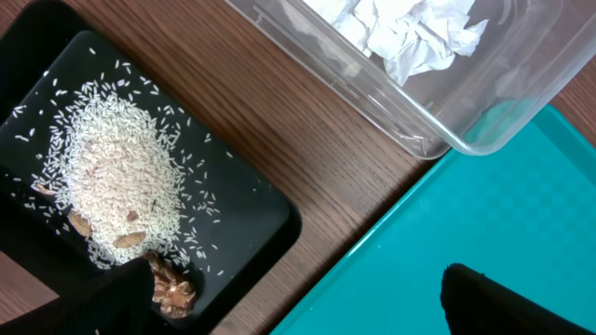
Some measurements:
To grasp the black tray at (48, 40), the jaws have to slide left.
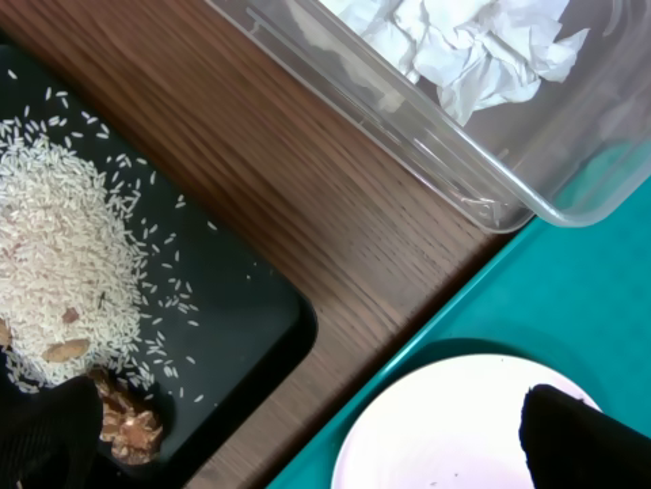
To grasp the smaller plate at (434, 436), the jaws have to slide right.
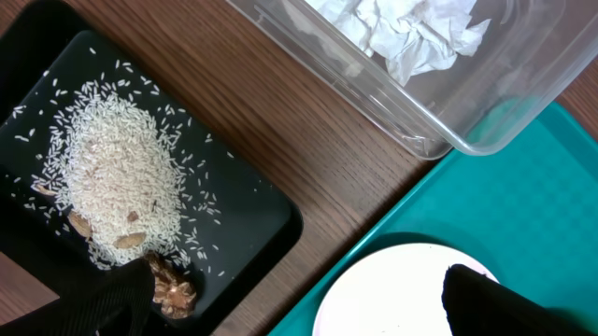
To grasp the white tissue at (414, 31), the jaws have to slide right.
